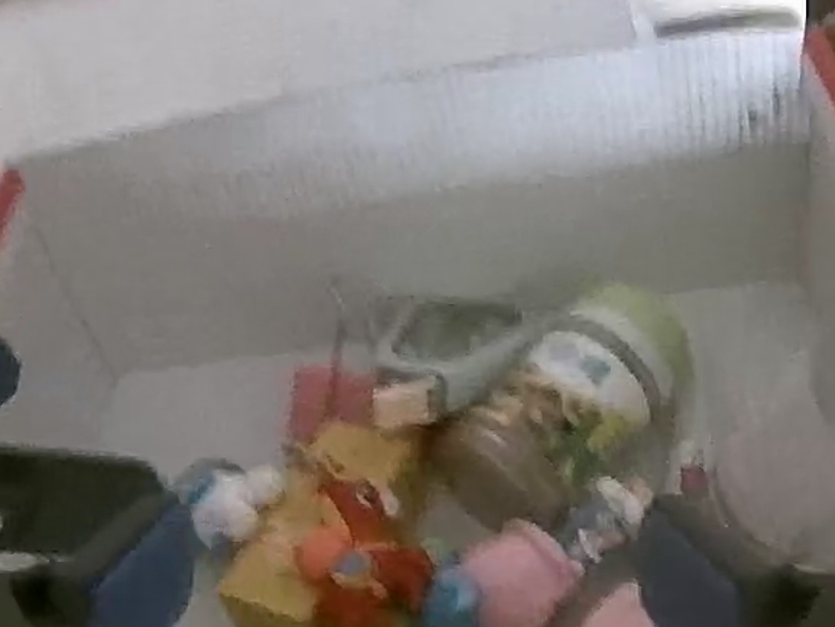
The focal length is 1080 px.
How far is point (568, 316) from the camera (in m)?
0.34
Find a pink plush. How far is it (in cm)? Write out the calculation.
Position in the image: (518, 566)
Edges: (476, 619), (555, 540)
Apparent size = √((555 − 476)² + (619 − 540)²) = 112 px
Physical size ≈ 3.1 cm
Distance from the camera = focal length × physical size / apparent size = 1080 × 3.1 / 112 = 29.9 cm
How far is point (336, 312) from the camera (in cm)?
40.5
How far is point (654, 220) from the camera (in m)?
0.38
